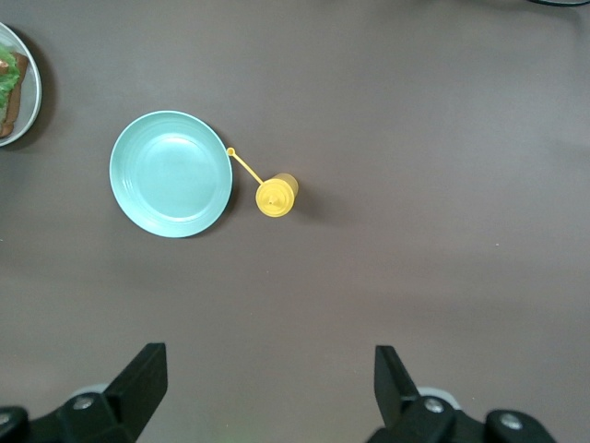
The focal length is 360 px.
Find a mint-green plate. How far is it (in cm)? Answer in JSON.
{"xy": [171, 168], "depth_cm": 57.6}
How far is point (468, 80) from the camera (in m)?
0.536
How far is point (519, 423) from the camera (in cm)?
9.3
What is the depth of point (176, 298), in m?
0.625
